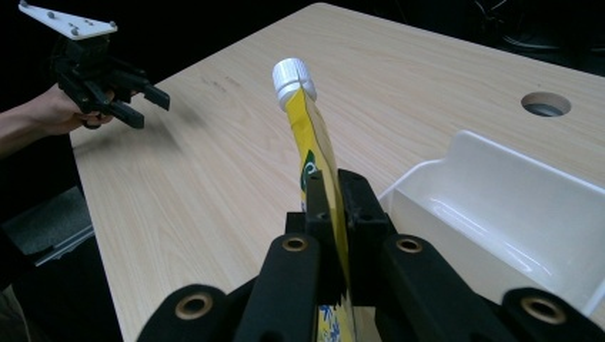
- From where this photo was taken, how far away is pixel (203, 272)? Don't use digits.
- Thirty-one centimetres.
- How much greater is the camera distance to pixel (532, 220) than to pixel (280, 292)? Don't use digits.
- Eighteen centimetres.
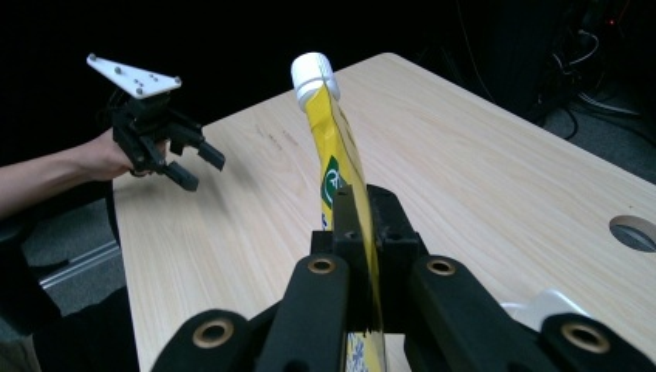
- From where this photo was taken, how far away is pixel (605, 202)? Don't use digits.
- Forty centimetres.
